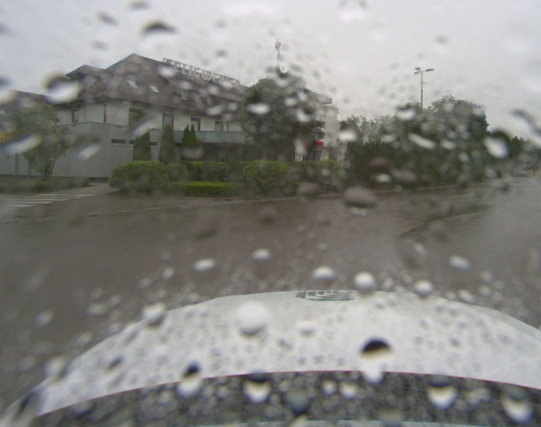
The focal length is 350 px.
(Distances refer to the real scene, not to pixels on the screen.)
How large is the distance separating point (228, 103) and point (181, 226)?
111 ft

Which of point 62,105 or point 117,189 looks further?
point 62,105

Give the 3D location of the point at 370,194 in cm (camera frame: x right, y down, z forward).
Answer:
(583, -106, 1993)

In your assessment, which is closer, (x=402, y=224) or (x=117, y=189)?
(x=402, y=224)

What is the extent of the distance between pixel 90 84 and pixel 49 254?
31.4 metres

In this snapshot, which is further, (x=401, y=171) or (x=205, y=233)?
(x=401, y=171)

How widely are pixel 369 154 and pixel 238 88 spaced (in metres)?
29.8

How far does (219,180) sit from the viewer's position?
18691mm

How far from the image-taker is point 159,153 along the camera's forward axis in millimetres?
25214

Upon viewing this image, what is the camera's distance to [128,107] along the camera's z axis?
1211 inches

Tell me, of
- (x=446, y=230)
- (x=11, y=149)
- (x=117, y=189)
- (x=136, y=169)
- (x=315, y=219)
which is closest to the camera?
(x=446, y=230)

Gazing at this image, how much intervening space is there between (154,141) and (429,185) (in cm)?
2044

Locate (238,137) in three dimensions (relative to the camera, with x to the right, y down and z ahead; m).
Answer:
(-2.49, -6.00, 28.14)

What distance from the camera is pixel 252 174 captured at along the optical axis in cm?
1618

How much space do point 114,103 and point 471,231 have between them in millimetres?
29857

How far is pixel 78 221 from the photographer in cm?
993

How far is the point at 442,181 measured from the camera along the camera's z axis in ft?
79.0

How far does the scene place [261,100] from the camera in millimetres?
22134

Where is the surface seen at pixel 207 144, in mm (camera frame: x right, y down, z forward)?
(-5280, -5917, 30836)

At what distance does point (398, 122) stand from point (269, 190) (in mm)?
15839

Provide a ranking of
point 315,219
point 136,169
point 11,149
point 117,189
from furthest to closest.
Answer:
point 11,149 > point 117,189 > point 136,169 > point 315,219

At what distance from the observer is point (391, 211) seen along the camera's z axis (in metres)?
10.1

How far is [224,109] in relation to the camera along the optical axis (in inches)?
1551
